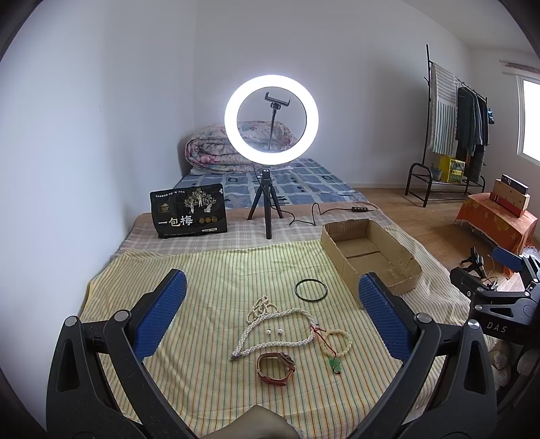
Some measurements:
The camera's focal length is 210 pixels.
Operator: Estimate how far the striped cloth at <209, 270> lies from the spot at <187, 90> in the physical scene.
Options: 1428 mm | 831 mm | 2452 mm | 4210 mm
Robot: 1428 mm
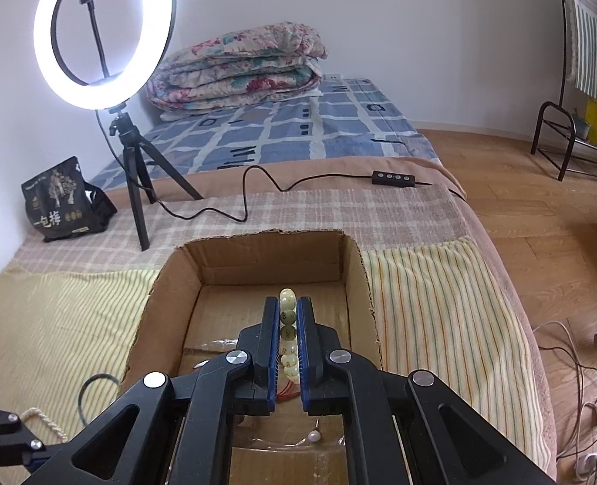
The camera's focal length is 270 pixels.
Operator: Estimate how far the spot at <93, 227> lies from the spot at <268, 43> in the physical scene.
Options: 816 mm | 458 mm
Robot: 816 mm
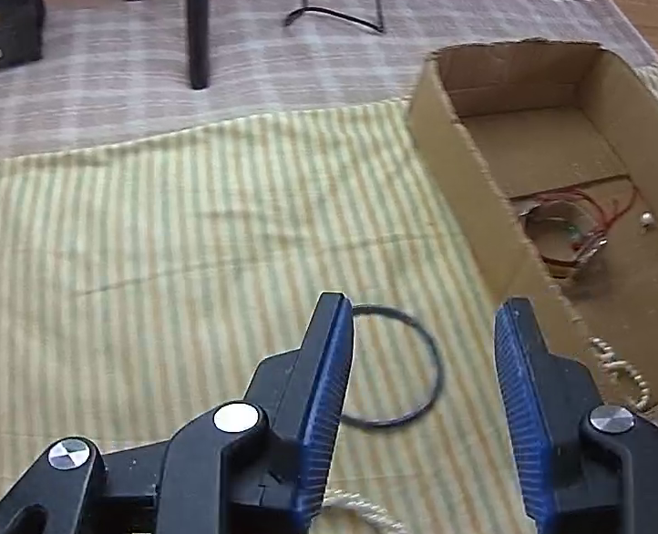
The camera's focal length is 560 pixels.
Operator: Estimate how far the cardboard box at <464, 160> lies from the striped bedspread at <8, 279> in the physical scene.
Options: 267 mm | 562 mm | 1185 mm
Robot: 267 mm
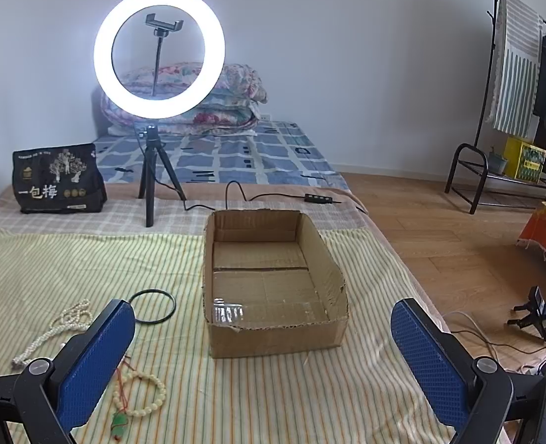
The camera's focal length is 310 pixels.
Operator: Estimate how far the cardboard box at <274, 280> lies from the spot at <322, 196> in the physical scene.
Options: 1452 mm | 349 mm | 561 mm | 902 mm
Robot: 349 mm
